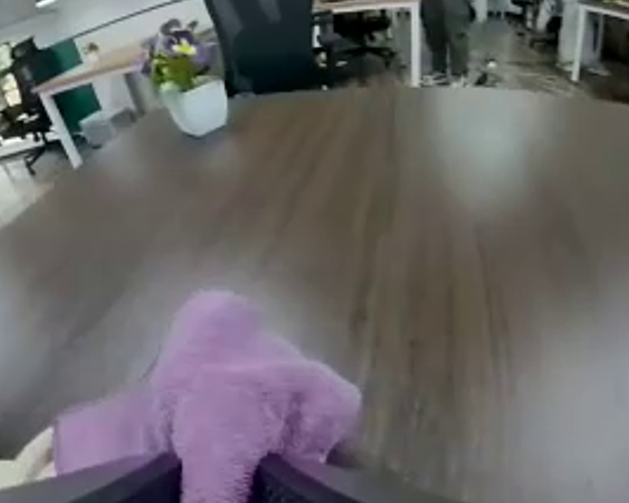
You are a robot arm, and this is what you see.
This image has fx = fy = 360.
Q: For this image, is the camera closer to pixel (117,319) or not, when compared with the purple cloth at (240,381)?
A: no
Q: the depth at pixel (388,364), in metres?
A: about 0.189m
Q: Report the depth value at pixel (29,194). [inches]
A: about 91.0in
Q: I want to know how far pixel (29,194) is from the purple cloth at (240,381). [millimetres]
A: about 3210mm
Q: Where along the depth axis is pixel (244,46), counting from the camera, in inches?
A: about 63.0in
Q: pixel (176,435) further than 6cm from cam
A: yes
